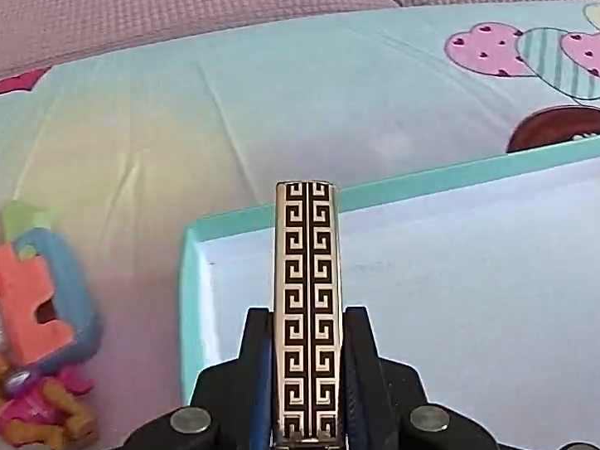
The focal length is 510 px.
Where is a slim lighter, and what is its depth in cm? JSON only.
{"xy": [306, 326], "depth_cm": 10.6}
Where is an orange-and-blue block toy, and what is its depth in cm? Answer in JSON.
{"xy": [50, 302], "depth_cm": 20.1}
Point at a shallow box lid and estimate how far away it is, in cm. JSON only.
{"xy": [468, 185], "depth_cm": 21.7}
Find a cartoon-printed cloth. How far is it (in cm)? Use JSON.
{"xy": [137, 152], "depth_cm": 27.0}
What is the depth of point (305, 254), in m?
0.12
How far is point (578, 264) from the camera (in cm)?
20.6
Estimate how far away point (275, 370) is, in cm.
10.2
